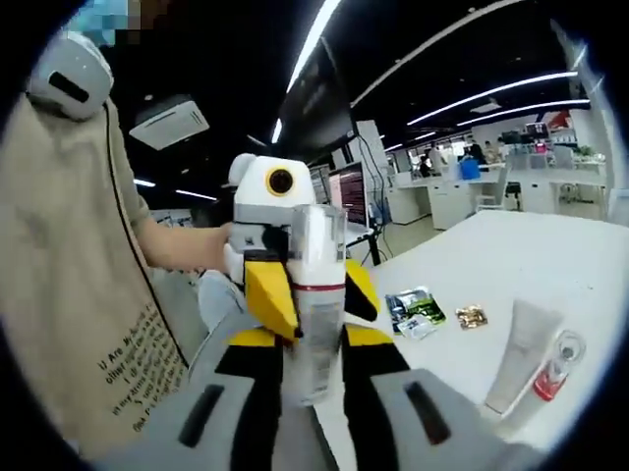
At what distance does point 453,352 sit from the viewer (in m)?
0.251

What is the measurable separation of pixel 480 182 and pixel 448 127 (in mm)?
3833

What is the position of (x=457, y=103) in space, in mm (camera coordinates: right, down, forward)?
(3474, -3148, 3290)

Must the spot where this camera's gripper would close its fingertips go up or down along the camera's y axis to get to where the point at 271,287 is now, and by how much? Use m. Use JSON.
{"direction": "up", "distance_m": 0.031}

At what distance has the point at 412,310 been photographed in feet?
1.349

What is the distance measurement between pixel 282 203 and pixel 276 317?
0.395 feet

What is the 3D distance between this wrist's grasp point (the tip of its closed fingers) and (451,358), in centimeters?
29.4

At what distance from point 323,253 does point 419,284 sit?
0.523 m

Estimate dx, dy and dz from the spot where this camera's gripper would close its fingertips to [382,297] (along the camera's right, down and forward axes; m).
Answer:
(0.175, 0.116, 0.385)

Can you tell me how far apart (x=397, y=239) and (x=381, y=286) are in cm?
261.0

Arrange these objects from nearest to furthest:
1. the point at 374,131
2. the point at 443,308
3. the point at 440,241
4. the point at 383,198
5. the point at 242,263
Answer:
the point at 242,263, the point at 443,308, the point at 440,241, the point at 383,198, the point at 374,131

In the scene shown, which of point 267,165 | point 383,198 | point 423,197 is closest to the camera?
point 267,165

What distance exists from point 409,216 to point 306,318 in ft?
13.152

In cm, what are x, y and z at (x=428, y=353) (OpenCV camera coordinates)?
(20.5, 21.2, 27.8)

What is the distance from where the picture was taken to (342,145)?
0.559 meters

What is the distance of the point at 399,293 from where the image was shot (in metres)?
0.500

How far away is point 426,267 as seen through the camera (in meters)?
0.583

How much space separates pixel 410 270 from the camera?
1.976ft

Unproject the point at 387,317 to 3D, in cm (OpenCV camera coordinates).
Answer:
(17.3, 19.3, 42.8)

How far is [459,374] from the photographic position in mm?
203

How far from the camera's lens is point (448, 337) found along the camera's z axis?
0.292 m

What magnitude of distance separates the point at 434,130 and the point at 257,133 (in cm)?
470.5

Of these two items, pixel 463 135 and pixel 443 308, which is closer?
pixel 443 308

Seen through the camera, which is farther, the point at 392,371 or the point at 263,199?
the point at 263,199

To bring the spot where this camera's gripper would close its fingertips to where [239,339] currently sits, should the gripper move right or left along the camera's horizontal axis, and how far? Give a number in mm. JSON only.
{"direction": "left", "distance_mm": 46}

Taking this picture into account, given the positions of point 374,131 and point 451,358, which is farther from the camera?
point 374,131

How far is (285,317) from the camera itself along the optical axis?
3.08 inches
